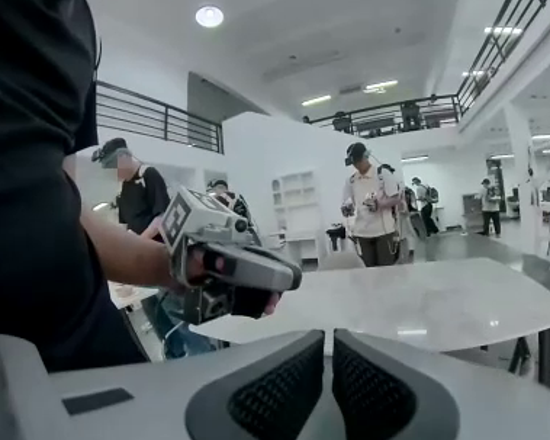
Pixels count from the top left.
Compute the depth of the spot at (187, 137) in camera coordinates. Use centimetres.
about 457.0cm
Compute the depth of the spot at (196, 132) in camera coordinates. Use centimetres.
about 482.2cm
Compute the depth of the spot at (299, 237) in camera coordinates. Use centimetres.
about 420.0cm
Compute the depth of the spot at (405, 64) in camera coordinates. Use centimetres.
about 510.0cm
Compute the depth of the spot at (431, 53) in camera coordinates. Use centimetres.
about 430.1cm
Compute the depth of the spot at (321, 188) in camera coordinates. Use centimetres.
about 418.4cm
